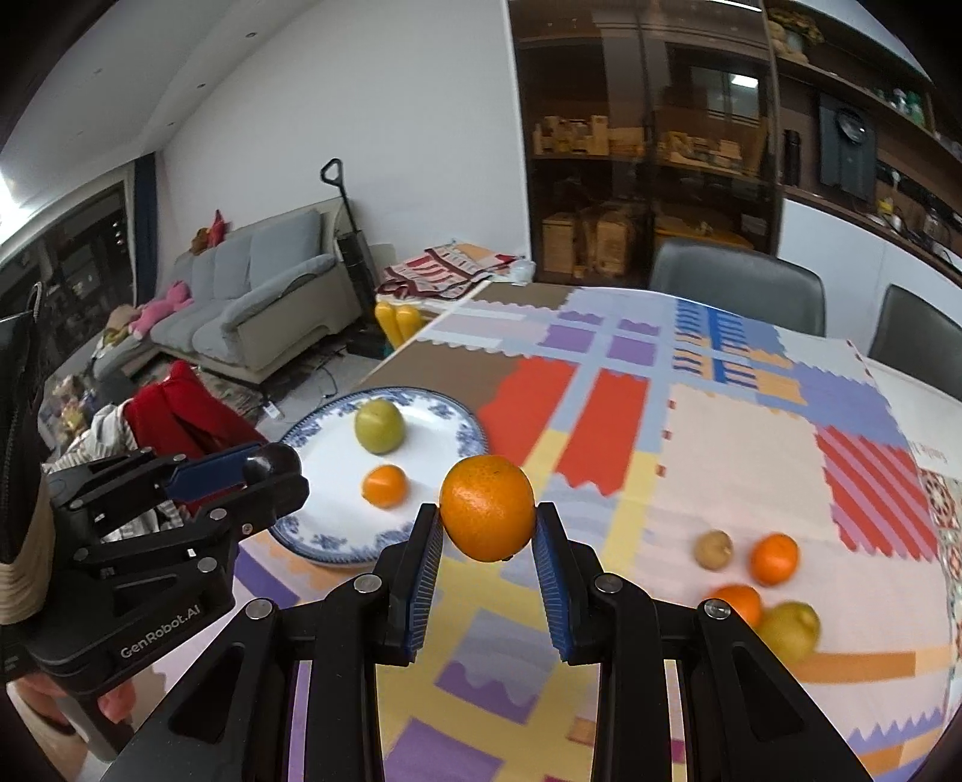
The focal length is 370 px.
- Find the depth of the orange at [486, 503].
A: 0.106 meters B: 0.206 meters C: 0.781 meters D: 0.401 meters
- A
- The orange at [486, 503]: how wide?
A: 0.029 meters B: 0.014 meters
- A
